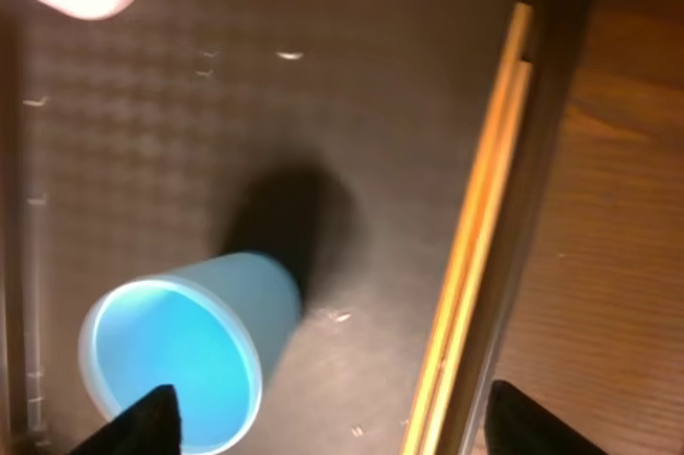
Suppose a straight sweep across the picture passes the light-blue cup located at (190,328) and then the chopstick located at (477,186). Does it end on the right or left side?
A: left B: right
B: right
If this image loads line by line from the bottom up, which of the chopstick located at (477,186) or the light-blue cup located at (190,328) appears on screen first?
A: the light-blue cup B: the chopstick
A: the light-blue cup
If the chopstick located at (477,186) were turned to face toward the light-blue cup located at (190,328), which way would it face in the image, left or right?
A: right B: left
B: left
